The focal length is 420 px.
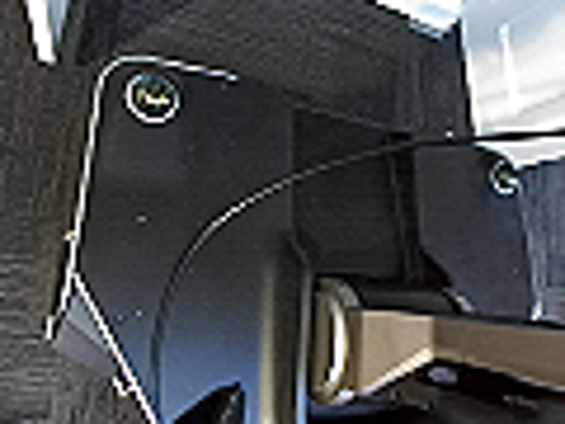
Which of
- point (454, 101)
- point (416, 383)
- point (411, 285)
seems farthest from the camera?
point (454, 101)

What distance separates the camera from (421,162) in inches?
24.21

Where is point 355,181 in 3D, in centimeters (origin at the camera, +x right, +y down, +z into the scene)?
(10.3, -4.3, 59.7)

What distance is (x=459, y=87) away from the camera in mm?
1055

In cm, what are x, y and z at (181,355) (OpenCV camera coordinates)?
(-9.7, 13.9, 40.5)

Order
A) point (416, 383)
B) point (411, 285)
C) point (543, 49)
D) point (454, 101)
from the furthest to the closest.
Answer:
point (454, 101) → point (543, 49) → point (411, 285) → point (416, 383)

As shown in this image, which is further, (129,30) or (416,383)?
(129,30)

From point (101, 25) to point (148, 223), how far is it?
0.464m

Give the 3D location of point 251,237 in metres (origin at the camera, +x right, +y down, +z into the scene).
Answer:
(-0.034, 0.029, 0.467)

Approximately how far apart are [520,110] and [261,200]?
56.1 centimetres

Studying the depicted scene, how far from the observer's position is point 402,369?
330 mm

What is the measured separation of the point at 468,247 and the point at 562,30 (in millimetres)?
415

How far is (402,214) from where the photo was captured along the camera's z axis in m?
0.602

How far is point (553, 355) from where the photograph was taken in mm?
240

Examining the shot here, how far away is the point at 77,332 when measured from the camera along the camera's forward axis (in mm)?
407

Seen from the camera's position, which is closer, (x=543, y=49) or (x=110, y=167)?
(x=110, y=167)

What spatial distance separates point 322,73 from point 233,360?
0.660 m

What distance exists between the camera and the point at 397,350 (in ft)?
1.098

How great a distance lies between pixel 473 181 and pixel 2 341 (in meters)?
0.737

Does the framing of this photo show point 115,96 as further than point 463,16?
No

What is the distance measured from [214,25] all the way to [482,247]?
61.3cm

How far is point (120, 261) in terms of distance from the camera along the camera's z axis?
0.405m

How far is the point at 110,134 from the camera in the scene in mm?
434
